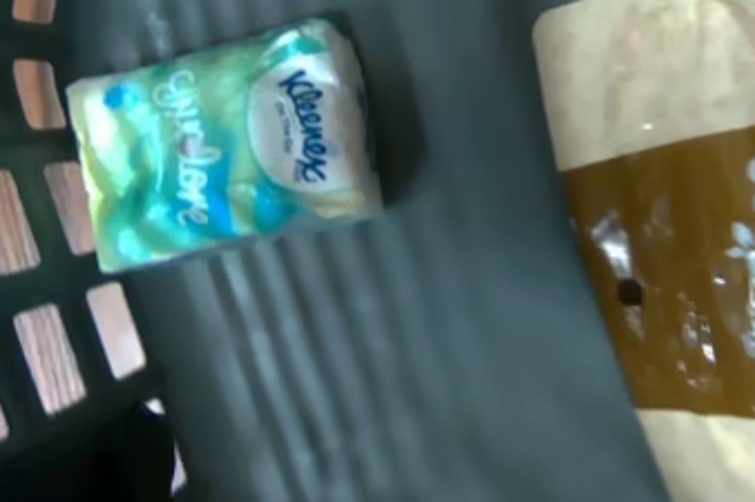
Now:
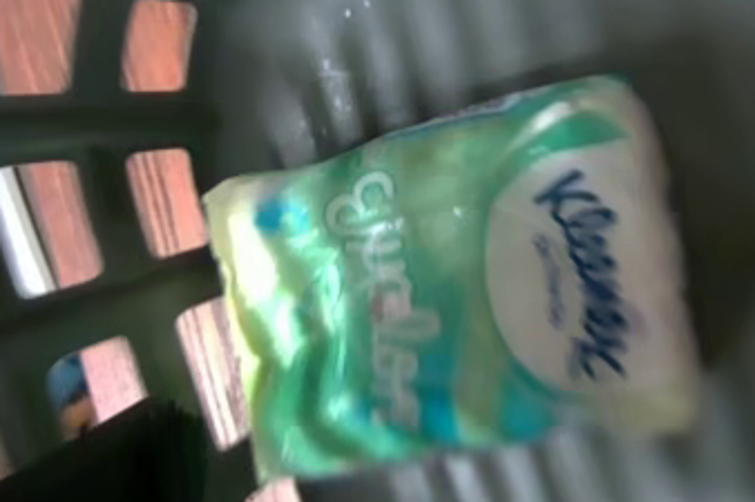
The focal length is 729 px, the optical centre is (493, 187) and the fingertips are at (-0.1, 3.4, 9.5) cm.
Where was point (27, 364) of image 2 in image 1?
out of view
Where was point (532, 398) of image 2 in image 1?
[275, 197]
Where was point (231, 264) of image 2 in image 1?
[85, 130]
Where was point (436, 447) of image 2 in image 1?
[218, 237]
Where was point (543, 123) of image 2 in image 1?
[282, 42]
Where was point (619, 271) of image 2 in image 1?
[323, 121]
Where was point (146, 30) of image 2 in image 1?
out of view
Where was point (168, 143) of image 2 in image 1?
[37, 57]
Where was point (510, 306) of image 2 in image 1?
[261, 142]
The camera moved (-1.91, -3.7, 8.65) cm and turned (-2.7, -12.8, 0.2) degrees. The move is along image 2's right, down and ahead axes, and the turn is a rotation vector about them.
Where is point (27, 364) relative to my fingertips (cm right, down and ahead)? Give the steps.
Match in image 1: out of view, so can't triangulate
Depth ≈ 10.1 cm
Right of the camera = (x - centre x) × depth / focal length = (27 - 493) × 10.1 / 729 = -6.5 cm
Down from the camera = (y - centre y) × depth / focal length = (364 - 187) × 10.1 / 729 = 2.5 cm
Offset = (right, down, depth) - fingertips = (-6.5, 2.5, 10.1) - (-0.1, 3.4, 9.5) = (-6.4, -0.9, 0.6) cm
Between the fingers? no
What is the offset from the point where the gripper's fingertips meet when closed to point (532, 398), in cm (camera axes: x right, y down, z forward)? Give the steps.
Match in image 1: (275, 197)
Lens distortion: small
Corrected for the turn = (275, 197) rotated by (2.7, 12.8, -0.2) degrees = (444, 163)
Disparity in y = 163 - 398 = -235 px
Pixels from centre = 163 - 187 = -24 px
Depth = (focal length × move down - pixels from centre × move ahead) / disparity = (729 × (-3.7) - (-24) × 8.65) / (-235) = (-2697.3 - (-207.6)) / (-235) = -2489.7 / (-235) = 10.6 cm
Right of the camera = (x - centre x) × depth / focal length = (532 - 493) × 10.6 / 729 = 0.6 cm
Down from the camera = (y - centre y) × depth / focal length = (398 - 187) × 10.6 / 729 = 3.1 cm
Offset = (right, down, depth) - fingertips = (0.6, 3.1, 10.6) - (-0.1, 3.4, 9.5) = (0.7, -0.3, 1.1) cm
Between the fingers? maybe
